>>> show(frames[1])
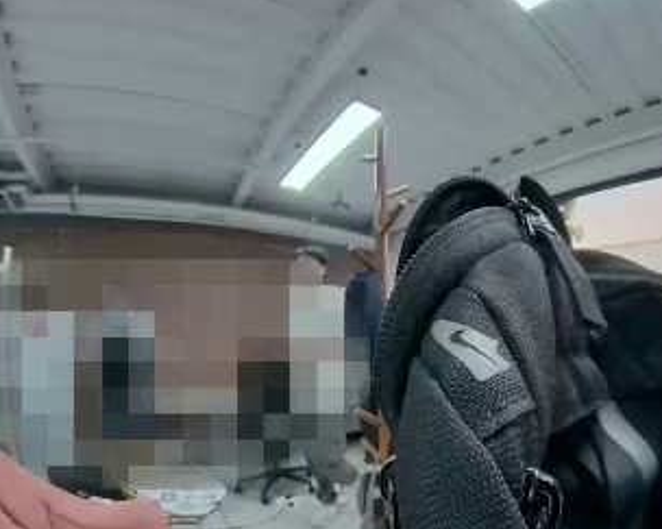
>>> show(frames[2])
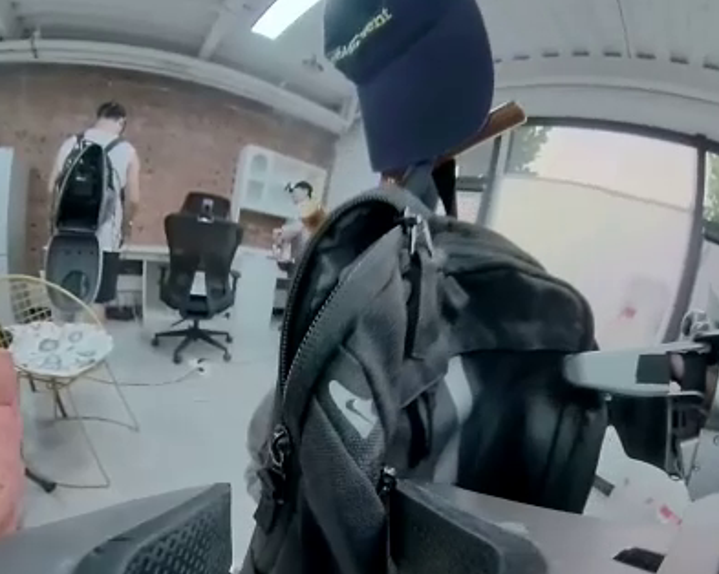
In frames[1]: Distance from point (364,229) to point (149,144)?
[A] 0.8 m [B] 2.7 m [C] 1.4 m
[B] 2.7 m
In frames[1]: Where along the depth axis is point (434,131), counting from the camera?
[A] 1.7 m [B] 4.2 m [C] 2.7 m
[C] 2.7 m
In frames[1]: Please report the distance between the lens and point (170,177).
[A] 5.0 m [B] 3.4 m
[B] 3.4 m
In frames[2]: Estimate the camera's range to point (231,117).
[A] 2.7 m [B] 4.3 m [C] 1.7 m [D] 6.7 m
[A] 2.7 m
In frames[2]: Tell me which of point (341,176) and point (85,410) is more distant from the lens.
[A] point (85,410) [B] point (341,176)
[B] point (341,176)
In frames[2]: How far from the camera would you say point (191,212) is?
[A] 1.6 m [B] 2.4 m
[A] 1.6 m
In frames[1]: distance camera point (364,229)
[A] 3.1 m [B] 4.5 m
[B] 4.5 m
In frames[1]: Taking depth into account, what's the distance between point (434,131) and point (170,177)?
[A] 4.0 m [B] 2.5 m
[B] 2.5 m
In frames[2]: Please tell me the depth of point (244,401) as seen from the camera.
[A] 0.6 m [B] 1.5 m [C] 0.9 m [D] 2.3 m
[B] 1.5 m
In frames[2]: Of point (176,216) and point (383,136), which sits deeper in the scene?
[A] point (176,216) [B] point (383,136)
[A] point (176,216)
